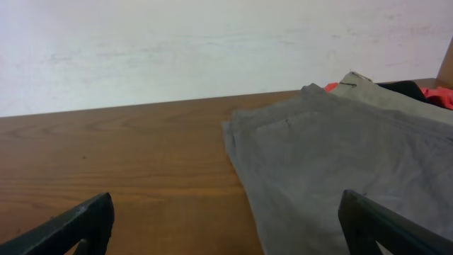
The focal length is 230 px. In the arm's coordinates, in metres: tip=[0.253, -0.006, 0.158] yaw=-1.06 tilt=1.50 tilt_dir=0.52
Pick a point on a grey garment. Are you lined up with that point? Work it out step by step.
Grey garment: pixel (316, 145)
Where the gripper would land if lowered vertically: below the image
Gap right in the image ≈ 0.129 m
Gap up in the image ≈ 0.241 m
Image right, in the arm's axes = (cos(yaw), sin(yaw)) = (cos(-1.06), sin(-1.06)) = (0.489, -0.872)
Image up, in the arm's axes = (-sin(yaw), cos(yaw)) = (0.872, 0.489)
Move = gap right × image right + gap up × image up = 0.129 × (0.489, -0.872) + 0.241 × (0.872, 0.489) = (0.273, 0.005) m
Target = tip + move = (0.253, -0.006) + (0.273, 0.005) = (0.526, -0.001) m
Length of the move = √(0.273² + 0.005²) = 0.273 m
Lined up (within 0.02 m)? 0.273 ≥ 0.02, so no
